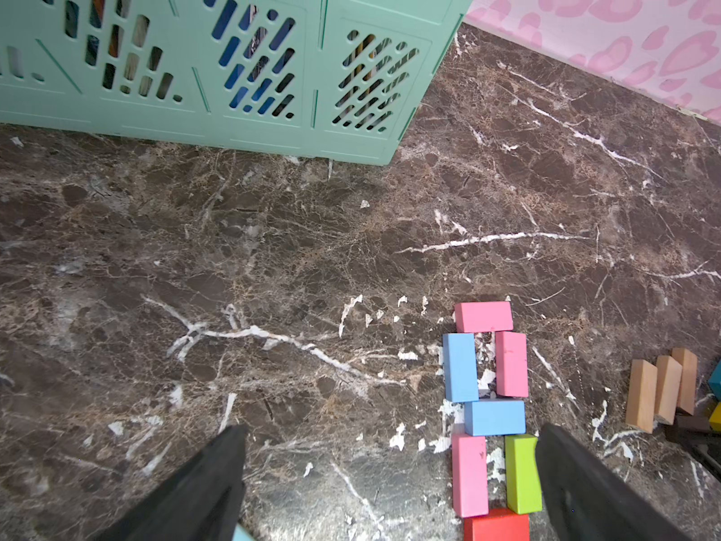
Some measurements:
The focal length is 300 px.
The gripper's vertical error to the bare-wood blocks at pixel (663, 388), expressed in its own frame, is 200 mm down.
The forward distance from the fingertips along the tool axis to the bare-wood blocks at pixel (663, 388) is 205 mm.
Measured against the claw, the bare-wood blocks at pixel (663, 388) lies right.
